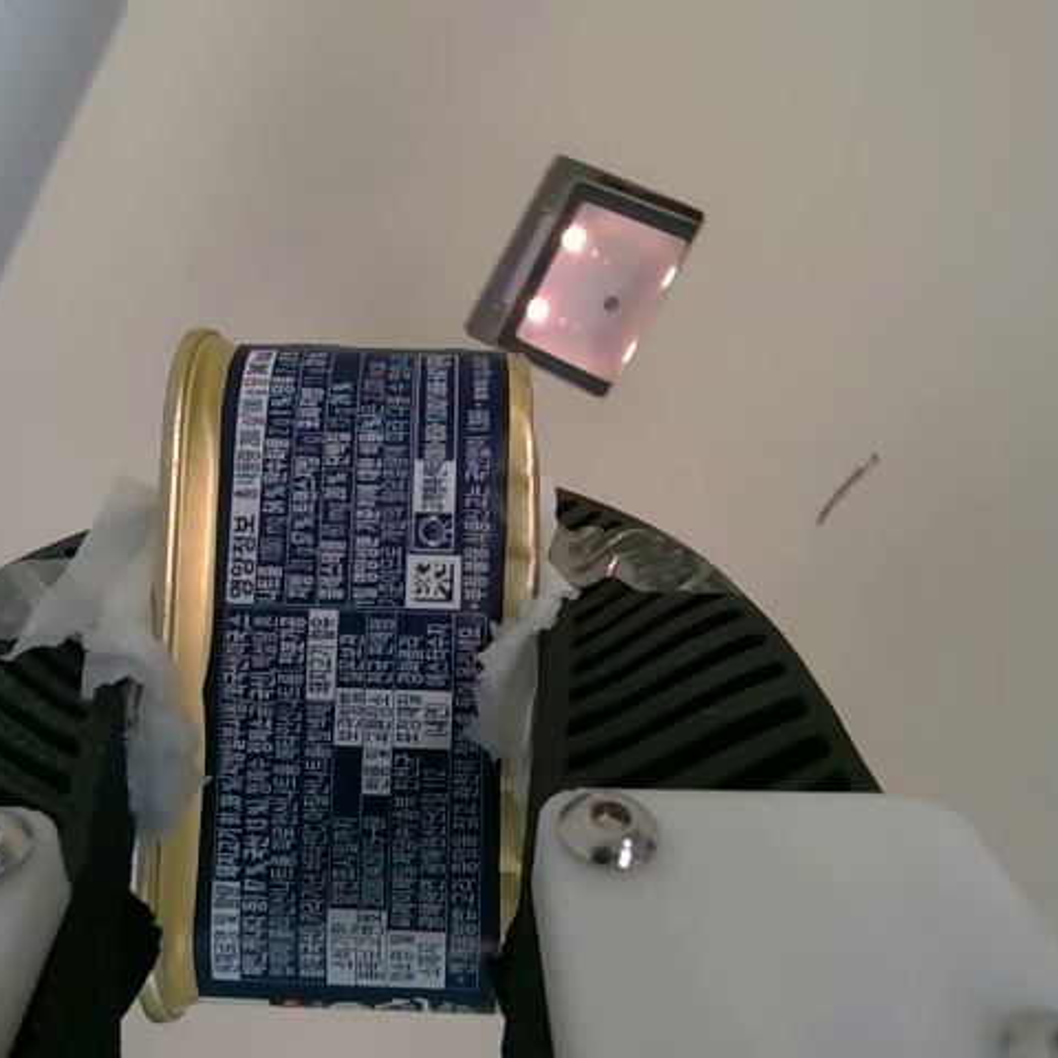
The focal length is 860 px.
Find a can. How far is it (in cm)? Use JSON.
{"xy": [349, 490], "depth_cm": 10.5}
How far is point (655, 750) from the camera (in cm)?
8.2
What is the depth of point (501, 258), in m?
0.277
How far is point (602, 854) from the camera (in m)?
0.065
